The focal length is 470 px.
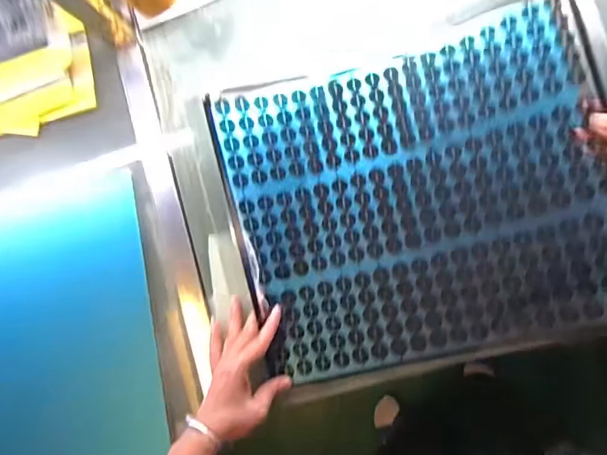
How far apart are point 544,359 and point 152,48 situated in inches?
44.25

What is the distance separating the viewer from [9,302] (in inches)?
36.39

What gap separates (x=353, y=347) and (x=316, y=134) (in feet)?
0.81

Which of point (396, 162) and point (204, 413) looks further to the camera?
point (396, 162)

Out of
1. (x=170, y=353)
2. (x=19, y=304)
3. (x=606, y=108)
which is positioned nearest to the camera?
(x=606, y=108)

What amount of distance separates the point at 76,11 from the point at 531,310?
585 mm

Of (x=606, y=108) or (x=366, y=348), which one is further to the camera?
(x=366, y=348)

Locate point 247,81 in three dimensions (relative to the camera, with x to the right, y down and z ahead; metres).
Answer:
(-0.067, -0.181, 0.607)

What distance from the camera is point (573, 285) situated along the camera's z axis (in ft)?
1.44

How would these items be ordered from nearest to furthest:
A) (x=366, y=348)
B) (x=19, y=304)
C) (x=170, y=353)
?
1. (x=366, y=348)
2. (x=170, y=353)
3. (x=19, y=304)

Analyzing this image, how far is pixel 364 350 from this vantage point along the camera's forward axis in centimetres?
51.7

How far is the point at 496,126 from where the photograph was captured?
0.48 meters

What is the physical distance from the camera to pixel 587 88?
44.1 centimetres

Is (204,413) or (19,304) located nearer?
(204,413)

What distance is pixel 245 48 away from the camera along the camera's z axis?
613mm

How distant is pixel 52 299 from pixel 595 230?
0.99 metres

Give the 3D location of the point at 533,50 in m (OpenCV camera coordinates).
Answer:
(0.232, -0.178, 0.470)

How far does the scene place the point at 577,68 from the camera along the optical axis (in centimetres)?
44.8

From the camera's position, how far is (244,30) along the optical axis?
0.62 meters

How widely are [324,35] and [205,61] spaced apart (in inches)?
6.01

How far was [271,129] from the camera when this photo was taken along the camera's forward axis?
54.7 cm

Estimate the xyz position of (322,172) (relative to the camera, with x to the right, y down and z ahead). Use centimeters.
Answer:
(2.3, -6.3, 54.7)

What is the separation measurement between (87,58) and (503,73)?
50.8 centimetres
